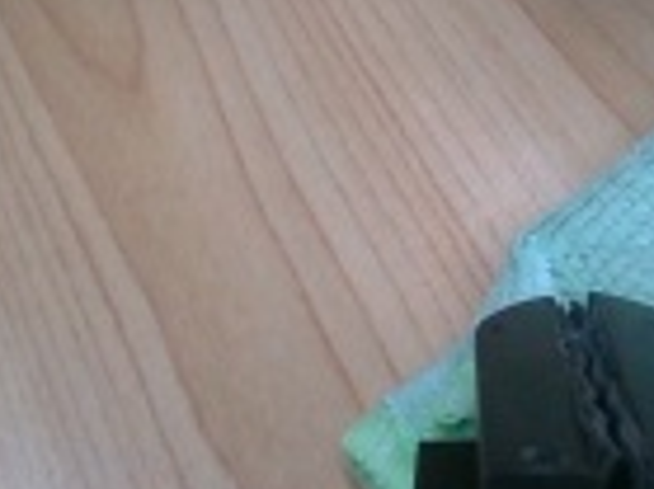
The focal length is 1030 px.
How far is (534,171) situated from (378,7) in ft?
0.126

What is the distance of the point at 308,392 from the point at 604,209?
0.043 meters

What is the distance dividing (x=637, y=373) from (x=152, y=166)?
89 millimetres

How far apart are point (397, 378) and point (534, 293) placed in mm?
24

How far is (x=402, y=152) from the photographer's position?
0.141 meters

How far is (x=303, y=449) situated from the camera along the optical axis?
125 millimetres

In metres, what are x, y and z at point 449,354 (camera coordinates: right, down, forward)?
(0.015, 0.013, 0.120)

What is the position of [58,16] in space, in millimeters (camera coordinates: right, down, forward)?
(-41, -36, 173)

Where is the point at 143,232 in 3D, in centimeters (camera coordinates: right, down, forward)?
(-2.5, -0.1, 14.8)

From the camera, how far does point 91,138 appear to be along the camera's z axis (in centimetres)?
15.9

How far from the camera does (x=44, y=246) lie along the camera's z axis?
15.2 centimetres

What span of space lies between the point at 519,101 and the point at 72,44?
0.237ft

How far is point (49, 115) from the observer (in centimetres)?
16.4

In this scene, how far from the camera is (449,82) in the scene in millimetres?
145

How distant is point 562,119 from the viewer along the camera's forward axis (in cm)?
13.6

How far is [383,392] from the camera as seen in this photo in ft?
0.411

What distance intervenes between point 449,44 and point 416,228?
0.098 feet

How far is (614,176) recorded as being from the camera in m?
0.118
